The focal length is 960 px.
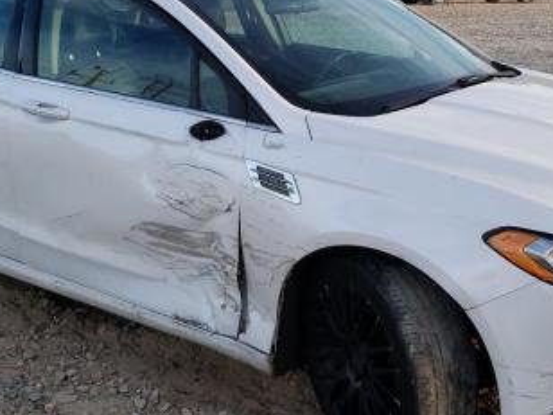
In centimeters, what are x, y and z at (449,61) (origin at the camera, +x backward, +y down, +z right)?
(-399, -60, 72)

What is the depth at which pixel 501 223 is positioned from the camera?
8.90 ft

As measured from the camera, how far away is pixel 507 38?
54.2 ft

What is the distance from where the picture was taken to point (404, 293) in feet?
9.37

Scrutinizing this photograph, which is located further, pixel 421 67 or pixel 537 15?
pixel 537 15

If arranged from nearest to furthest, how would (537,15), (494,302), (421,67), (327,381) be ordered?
(494,302) → (327,381) → (421,67) → (537,15)

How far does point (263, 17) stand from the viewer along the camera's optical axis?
3.69 metres

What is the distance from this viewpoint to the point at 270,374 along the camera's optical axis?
331 centimetres

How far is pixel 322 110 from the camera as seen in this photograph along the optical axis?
3188 mm

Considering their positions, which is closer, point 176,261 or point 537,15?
point 176,261

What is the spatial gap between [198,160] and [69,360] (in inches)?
45.7

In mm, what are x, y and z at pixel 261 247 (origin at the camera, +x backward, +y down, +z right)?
(-3125, 128, -49)

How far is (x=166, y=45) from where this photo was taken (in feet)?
11.4

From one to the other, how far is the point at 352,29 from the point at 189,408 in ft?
5.47

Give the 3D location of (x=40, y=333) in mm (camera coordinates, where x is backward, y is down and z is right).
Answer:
(-4121, 537, -1008)

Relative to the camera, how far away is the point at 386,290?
2.87 metres

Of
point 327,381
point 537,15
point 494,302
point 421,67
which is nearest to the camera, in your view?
point 494,302

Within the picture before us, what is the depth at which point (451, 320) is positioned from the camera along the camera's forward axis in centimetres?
285

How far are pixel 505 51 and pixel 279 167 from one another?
39.7 ft

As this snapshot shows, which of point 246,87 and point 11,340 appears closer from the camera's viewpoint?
point 246,87

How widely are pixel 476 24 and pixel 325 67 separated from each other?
17144 millimetres

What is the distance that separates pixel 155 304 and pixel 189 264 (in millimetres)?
248

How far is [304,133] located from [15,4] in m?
1.58
